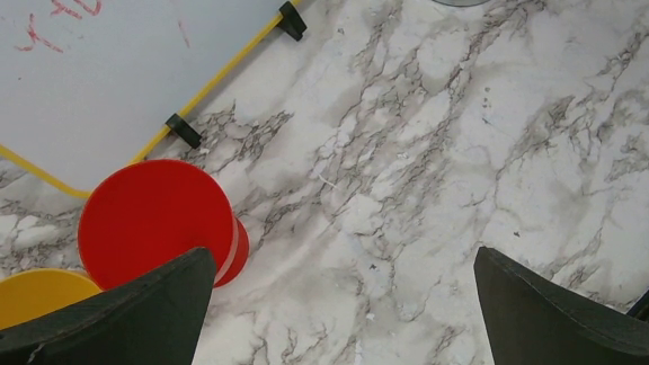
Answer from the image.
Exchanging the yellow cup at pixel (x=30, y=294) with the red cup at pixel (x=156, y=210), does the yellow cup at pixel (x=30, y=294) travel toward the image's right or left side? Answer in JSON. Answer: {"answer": "right"}
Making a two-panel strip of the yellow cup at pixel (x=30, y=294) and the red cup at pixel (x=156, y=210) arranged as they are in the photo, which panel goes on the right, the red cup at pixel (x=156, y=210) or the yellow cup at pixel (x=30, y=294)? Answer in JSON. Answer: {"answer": "the red cup"}
